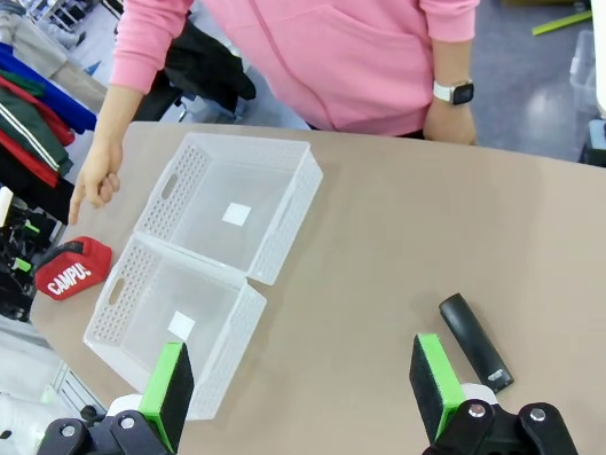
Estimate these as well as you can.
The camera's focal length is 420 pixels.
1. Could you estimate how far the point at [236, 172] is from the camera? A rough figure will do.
0.74 m or so.
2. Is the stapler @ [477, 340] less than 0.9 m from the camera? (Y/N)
Y.
